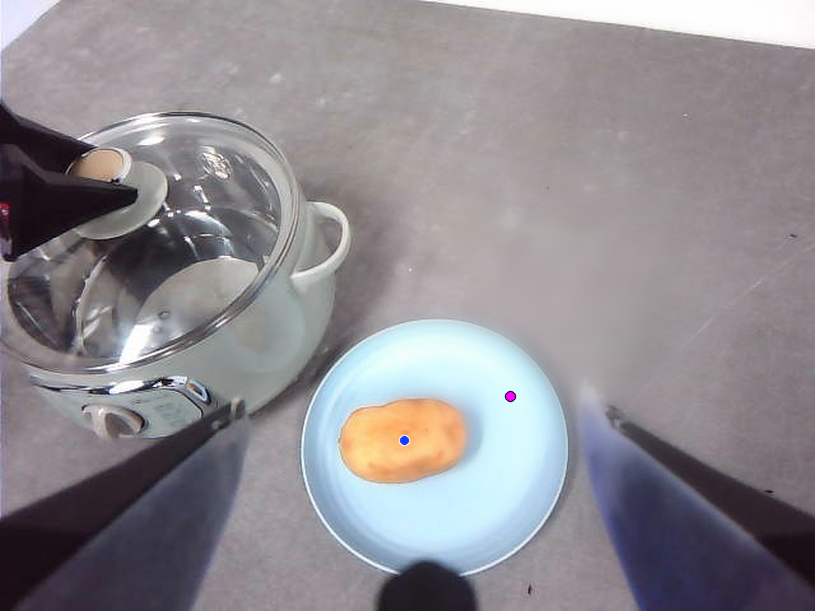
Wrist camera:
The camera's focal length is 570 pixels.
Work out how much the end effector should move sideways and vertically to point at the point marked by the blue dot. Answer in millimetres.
left by 9 and down by 160
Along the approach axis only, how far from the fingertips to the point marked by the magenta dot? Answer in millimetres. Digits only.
288
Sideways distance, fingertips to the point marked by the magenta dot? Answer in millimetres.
right by 75
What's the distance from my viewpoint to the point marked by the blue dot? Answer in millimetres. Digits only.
399
